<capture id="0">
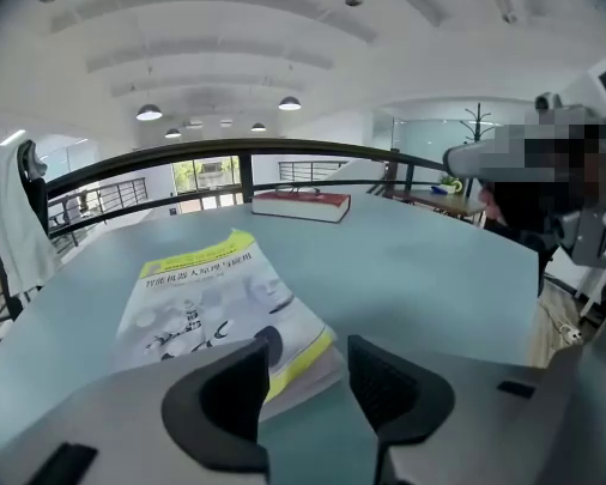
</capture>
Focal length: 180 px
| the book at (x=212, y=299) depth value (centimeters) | 18.0 |
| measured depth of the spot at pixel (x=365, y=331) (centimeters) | 16.5 |
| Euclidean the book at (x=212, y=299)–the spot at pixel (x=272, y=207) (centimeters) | 37.3 |
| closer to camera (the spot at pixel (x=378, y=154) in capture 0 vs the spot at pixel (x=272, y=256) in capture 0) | spot at pixel (x=272, y=256) in capture 0 |
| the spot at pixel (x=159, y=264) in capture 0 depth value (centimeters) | 24.7 |
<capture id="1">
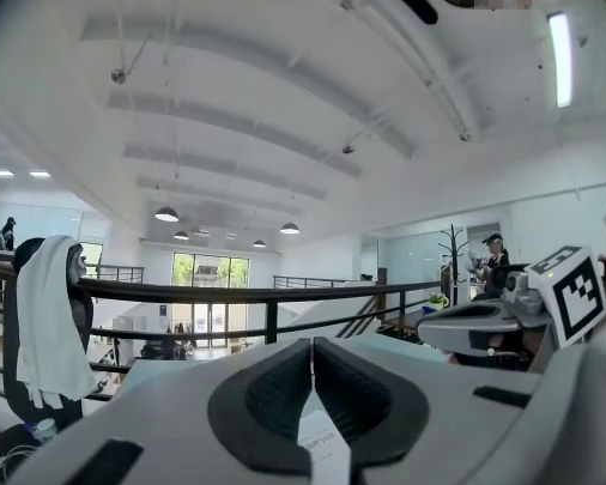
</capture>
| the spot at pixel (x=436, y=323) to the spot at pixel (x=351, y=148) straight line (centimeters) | 285.2 |
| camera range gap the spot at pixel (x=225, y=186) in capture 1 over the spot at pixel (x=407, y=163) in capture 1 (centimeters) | 129.6 |
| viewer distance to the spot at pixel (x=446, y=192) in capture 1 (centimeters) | 280.2 |
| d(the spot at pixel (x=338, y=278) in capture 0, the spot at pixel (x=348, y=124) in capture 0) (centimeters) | 516.2 |
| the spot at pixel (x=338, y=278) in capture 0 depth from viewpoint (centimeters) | 25.0 |
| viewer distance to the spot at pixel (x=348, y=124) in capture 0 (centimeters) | 421.0 |
